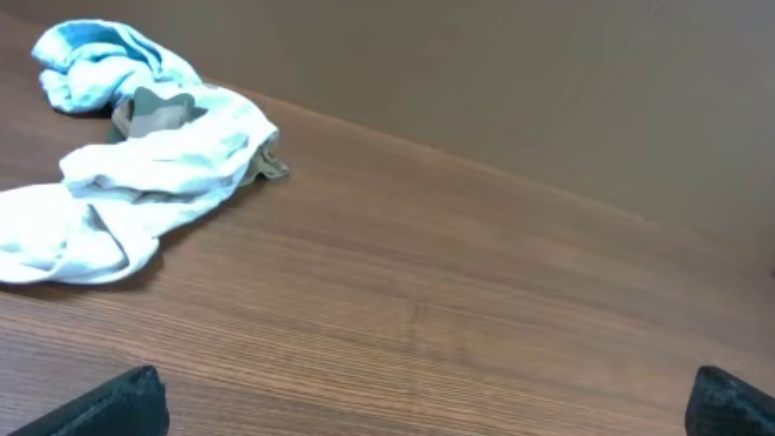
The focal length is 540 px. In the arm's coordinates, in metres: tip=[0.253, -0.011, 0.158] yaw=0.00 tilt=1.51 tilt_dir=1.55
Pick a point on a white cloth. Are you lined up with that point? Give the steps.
White cloth: pixel (70, 232)
Going straight down, the gripper lands: below the image
Gap right in the image ≈ -0.157 m
Gap up in the image ≈ 0.185 m
Image right, in the arm's axes = (cos(yaw), sin(yaw)) = (cos(0.00), sin(0.00)) = (1.000, 0.000)
Image up, in the arm's axes = (-sin(yaw), cos(yaw)) = (0.000, 1.000)
Move = gap right × image right + gap up × image up = -0.157 × (1.000, 0.000) + 0.185 × (0.000, 1.000) = (-0.157, 0.185) m
Goal = tip + move = (0.253, -0.011) + (-0.157, 0.185) = (0.096, 0.174) m
Length of the move = √((-0.157)² + 0.185²) = 0.243 m
Lined up (within 0.02 m)? 0.243 ≥ 0.02, so no
